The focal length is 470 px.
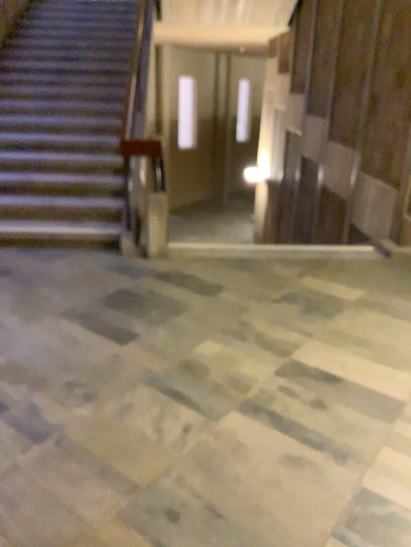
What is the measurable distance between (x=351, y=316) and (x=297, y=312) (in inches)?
13.3

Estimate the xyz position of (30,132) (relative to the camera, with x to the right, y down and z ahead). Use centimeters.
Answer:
(-184, -143, 491)

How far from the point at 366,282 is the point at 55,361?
91.0 inches

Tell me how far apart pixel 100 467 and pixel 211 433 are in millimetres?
461

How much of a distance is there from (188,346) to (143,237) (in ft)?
4.76

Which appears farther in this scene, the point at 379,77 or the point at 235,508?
the point at 379,77

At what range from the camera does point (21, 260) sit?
374 cm

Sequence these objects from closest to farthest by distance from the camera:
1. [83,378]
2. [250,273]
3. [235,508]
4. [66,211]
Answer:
[235,508], [83,378], [250,273], [66,211]

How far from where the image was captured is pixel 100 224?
423cm

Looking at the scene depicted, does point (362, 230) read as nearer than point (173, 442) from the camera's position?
No

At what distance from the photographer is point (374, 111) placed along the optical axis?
15.1ft

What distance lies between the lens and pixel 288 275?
359 centimetres

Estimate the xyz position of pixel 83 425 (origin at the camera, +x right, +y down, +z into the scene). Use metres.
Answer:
(-0.50, 0.66, 1.94)

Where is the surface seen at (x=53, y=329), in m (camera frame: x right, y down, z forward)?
(-0.87, 0.36, 2.69)

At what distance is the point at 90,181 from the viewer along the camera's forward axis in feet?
15.0

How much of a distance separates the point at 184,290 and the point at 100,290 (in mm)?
579

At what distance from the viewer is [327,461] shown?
1791mm

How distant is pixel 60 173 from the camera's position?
15.2 feet

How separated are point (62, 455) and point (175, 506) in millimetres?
495

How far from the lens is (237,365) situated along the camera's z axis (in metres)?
2.41

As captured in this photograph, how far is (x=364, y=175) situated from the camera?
15.8 ft

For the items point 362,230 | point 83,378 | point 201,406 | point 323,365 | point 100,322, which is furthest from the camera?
point 362,230

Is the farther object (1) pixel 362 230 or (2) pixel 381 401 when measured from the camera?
(1) pixel 362 230
